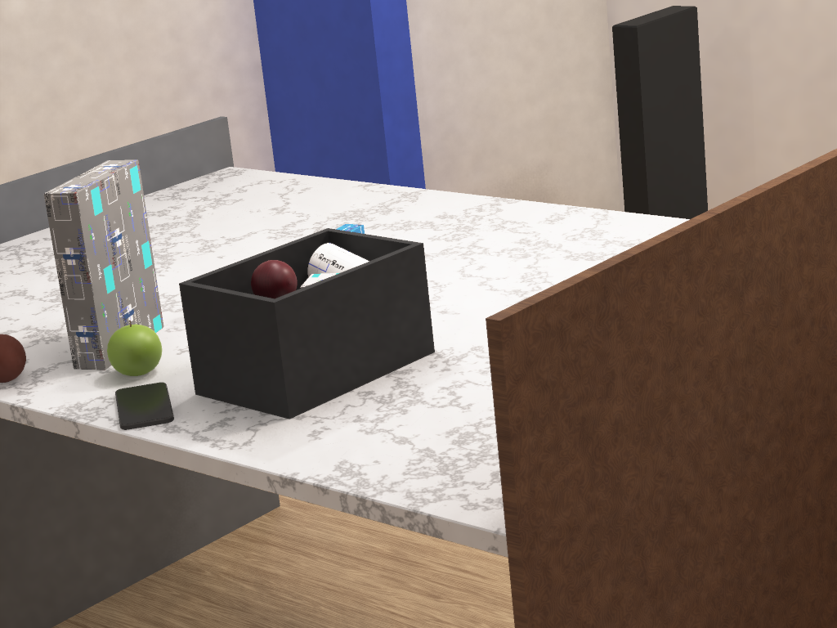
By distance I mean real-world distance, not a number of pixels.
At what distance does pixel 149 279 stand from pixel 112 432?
43.7 cm

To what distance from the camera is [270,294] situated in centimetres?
262.3

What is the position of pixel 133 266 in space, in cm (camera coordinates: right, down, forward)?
(-44.9, -7.5, 288.1)

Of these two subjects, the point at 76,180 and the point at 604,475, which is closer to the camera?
the point at 604,475

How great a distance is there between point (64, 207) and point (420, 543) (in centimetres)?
155.1

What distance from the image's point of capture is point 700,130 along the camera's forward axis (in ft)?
16.285

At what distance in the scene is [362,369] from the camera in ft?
8.590

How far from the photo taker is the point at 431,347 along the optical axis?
8.931 feet

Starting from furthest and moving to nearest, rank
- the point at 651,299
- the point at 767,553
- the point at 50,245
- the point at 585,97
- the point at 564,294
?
the point at 585,97
the point at 50,245
the point at 767,553
the point at 651,299
the point at 564,294

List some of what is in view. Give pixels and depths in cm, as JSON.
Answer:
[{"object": "box", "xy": [103, 258], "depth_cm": 279.3}, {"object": "phone", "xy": [144, 405], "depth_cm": 261.1}]

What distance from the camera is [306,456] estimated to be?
239.0 centimetres

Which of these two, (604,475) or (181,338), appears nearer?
(604,475)

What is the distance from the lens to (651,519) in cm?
228.4

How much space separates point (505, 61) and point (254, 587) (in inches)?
97.42

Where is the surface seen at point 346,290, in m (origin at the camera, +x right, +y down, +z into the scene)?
(-0.101, -0.033, 2.572)

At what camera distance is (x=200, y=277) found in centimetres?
262.2

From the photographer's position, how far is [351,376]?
8.540 feet

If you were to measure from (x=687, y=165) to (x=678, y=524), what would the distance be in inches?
106.87
